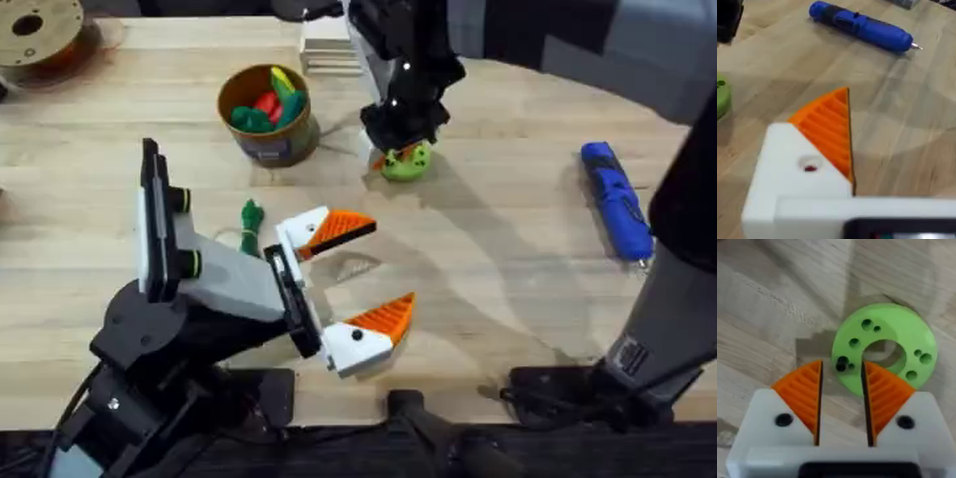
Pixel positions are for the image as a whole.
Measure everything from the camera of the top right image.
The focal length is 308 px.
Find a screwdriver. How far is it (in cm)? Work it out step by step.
Pixel: (861, 26)
Edge pixels: (809, 9), (919, 48)
Size in the image = √((919 − 809)² + (48 − 9)²) = 117 px
True size ≈ 22.8 cm
Depth = focal length × true size ÷ size in the image = 308 × 22.8 ÷ 117 = 60.0 cm
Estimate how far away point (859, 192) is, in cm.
32.6
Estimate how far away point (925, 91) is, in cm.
51.7
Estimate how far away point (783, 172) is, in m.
0.106
